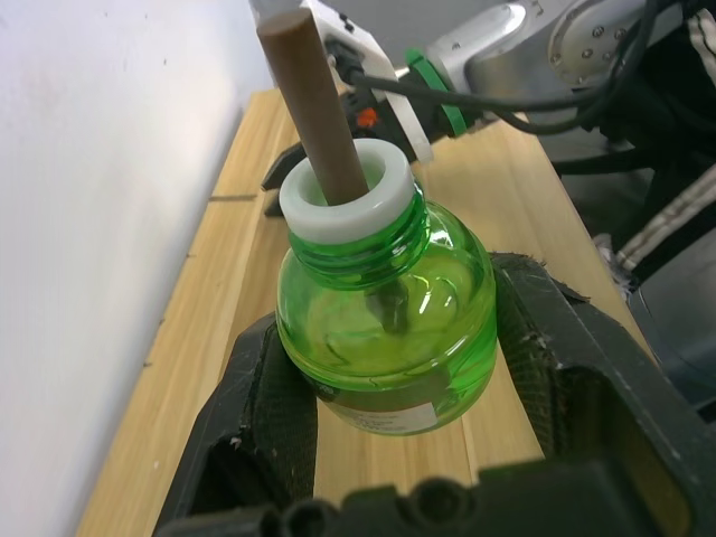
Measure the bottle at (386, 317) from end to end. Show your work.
Real size ~ 5.6 cm
Endpoints: (386, 142), (386, 433)
Size in the image = 433 - 142 = 291 px
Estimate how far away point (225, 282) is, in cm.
33.7
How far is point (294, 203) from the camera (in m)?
0.071
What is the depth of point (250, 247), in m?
0.362
